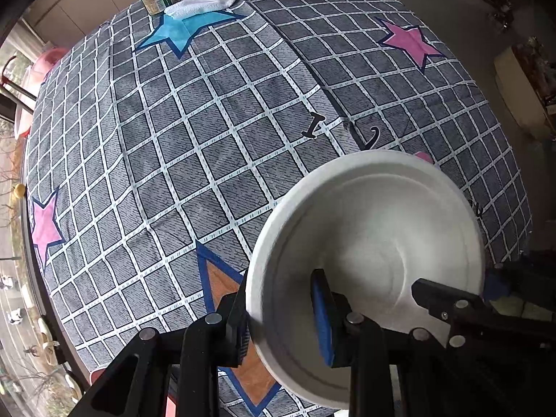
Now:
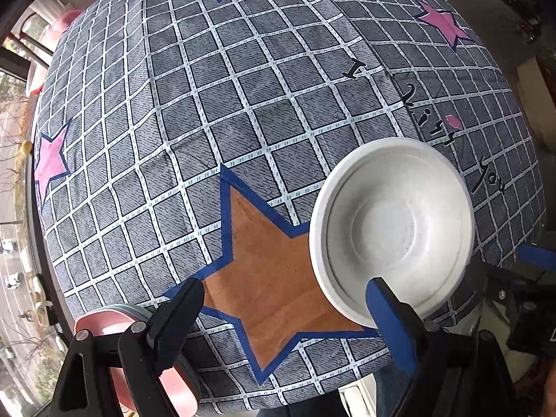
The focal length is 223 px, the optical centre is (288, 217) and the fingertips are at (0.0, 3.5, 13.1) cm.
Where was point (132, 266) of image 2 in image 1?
[133, 326]
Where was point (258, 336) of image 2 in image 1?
[248, 380]
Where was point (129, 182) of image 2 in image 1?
[119, 255]
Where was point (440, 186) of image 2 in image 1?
[412, 231]
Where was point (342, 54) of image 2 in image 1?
[301, 108]
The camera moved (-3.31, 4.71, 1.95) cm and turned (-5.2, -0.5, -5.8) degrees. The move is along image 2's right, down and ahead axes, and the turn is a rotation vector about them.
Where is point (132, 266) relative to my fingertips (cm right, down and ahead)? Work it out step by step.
In image 1: (133, 326)
Lens distortion: too large to triangulate
Depth by eye ≈ 21.8 cm
Right of the camera ≈ -19.0 cm
Down from the camera ≈ 5.9 cm
From the fingertips = (right, down, depth) − fingertips = (-19.0, 5.9, 21.8) − (0.0, 3.5, 13.1) = (-19.0, 2.4, 8.7) cm
Between the fingers? no
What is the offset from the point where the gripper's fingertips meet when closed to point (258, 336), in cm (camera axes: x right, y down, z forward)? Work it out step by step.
In image 1: (248, 380)
Lens distortion: too large to triangulate
Depth by eye ≈ 22.1 cm
Right of the camera ≈ -3.2 cm
Down from the camera ≈ 13.1 cm
From the fingertips = (right, down, depth) − fingertips = (-3.2, 13.1, 22.1) − (0.0, 3.5, 13.1) = (-3.2, 9.6, 9.0) cm
Between the fingers? no
